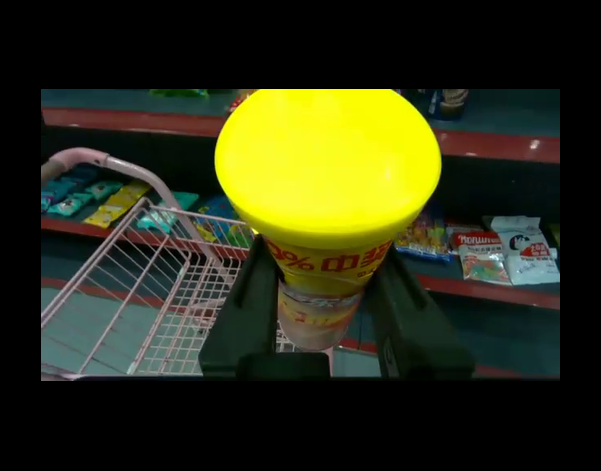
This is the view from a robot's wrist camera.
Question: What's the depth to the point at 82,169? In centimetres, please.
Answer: Approximately 113.0 cm.

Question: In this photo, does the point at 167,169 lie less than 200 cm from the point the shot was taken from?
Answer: Yes.

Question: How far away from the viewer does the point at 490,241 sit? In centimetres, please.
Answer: Approximately 78.0 cm.

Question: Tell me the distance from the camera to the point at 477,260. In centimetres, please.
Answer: Approximately 75.9 cm.

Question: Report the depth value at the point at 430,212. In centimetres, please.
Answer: Approximately 88.5 cm.

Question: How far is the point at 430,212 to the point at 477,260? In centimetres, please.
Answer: Approximately 21.1 cm.

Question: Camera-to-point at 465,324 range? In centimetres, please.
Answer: Approximately 107.0 cm.

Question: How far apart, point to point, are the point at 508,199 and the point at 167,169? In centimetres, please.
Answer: Approximately 123.3 cm.

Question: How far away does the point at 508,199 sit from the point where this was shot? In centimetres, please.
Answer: Approximately 86.1 cm.

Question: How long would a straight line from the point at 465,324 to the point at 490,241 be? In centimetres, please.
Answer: Approximately 46.1 cm.

